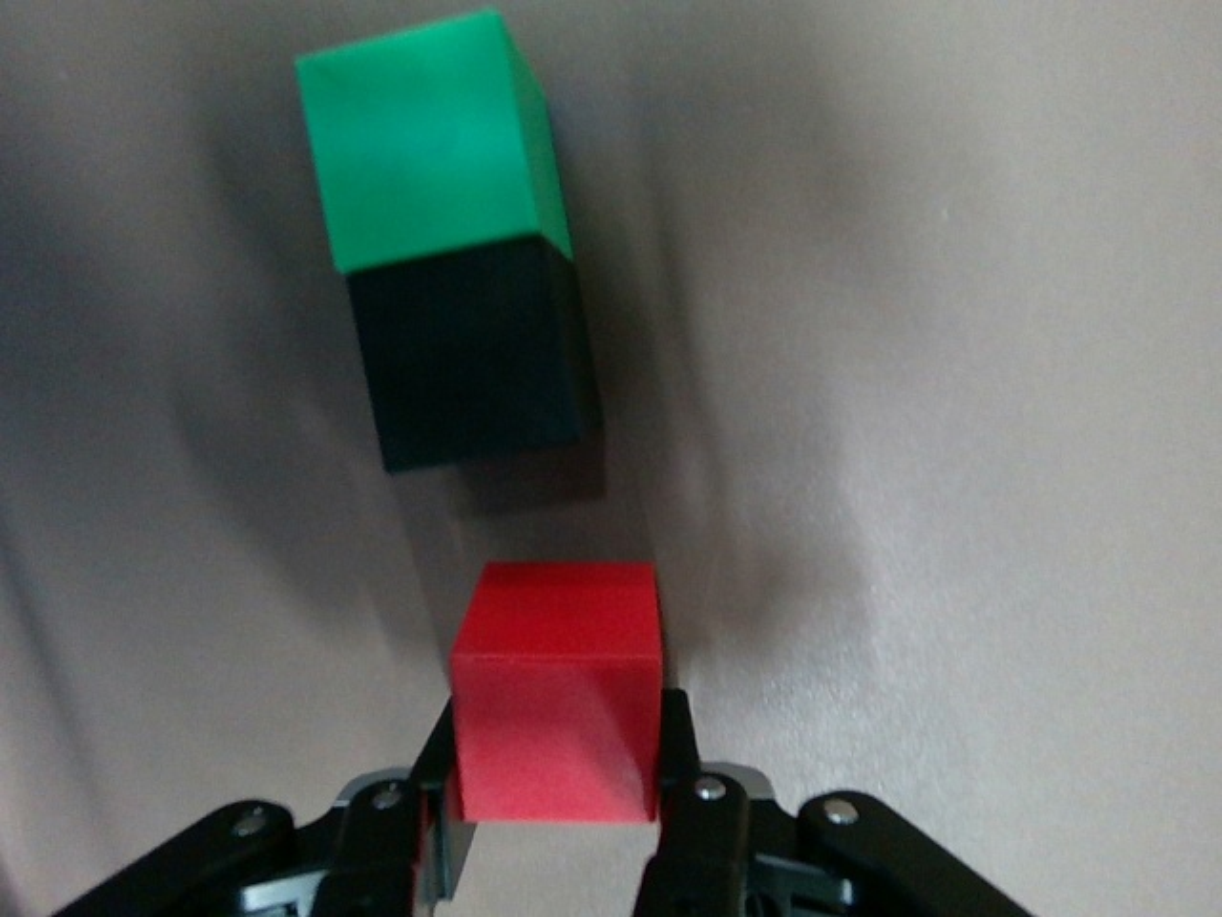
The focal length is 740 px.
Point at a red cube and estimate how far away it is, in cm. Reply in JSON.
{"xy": [558, 650], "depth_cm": 12.2}
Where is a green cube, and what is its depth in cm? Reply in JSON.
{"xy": [426, 119], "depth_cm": 12.0}
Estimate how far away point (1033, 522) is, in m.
0.149
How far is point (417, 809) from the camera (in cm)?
11.3
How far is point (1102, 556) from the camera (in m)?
0.148
